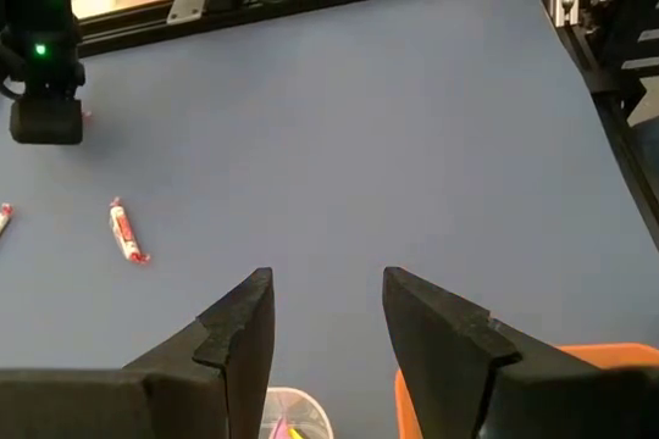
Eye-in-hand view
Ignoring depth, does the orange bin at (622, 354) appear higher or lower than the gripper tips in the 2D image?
lower
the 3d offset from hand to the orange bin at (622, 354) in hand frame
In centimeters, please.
right by 14.3, down by 6.3, forward by 5.3
